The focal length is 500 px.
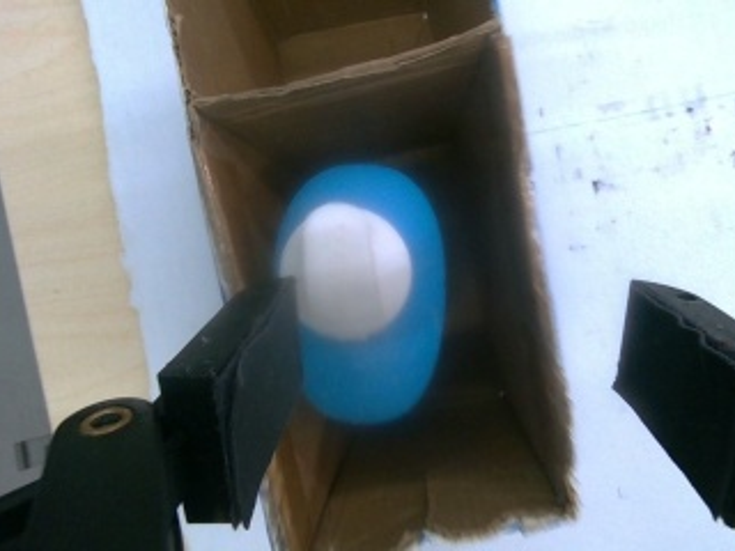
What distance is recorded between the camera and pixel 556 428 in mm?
149

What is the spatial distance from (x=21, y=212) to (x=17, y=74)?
92 millimetres

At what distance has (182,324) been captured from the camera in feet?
1.102

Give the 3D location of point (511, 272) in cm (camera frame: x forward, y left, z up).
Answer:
(18.5, -5.5, 0.1)

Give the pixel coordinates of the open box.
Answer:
[515, 285]

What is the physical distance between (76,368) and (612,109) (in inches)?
15.46

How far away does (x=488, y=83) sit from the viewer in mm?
165

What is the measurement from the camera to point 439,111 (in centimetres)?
22.2

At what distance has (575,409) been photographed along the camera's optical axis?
30.5 centimetres

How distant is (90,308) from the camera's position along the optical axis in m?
0.352

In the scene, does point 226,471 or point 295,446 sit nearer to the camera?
point 226,471

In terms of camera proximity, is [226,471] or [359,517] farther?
[359,517]

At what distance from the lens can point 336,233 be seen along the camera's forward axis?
0.115 meters

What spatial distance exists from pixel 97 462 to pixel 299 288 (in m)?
0.057

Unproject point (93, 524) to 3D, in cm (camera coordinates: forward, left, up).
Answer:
(5.1, 2.7, -2.5)

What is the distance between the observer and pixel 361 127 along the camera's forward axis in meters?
0.215

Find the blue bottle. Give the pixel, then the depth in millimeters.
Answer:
(368, 304), 120 millimeters

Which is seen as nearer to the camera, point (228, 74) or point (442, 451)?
point (228, 74)

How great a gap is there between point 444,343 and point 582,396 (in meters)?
0.094
